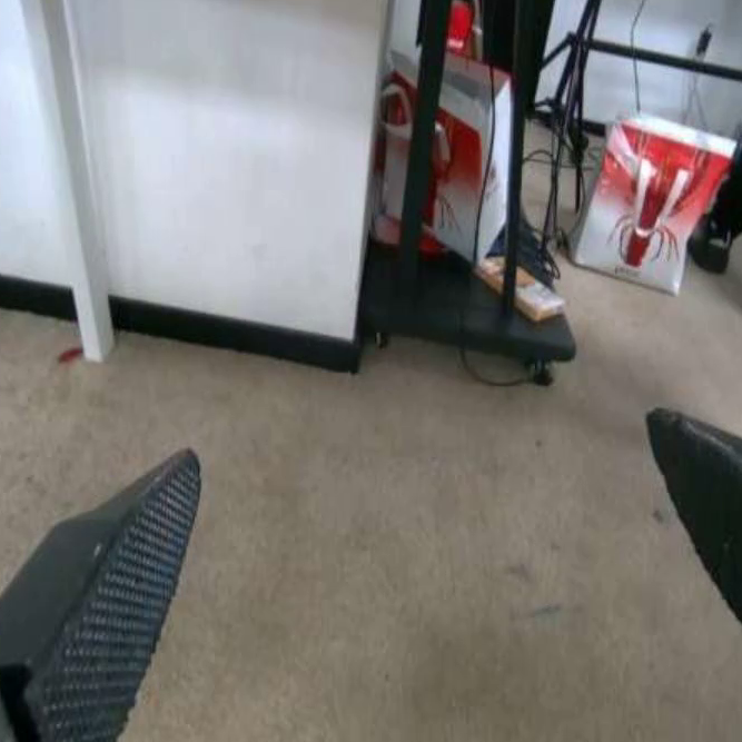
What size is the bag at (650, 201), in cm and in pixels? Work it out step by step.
Real size: about 26.1 cm
Edges: (595, 184), (700, 216)
Size in the image = sqrt((700 - 595)^2 + (216 - 184)^2) = 110 px
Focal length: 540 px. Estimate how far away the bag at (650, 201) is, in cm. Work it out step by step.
Distance = focal length * real size / size in the image = 540 * 26.1 / 110 = 128.1 cm
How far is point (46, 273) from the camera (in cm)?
90.3
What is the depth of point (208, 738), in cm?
51.0
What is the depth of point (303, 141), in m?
0.795
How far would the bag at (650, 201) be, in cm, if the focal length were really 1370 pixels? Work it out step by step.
Distance = focal length * real size / size in the image = 1370 * 26.1 / 110 = 325.1 cm
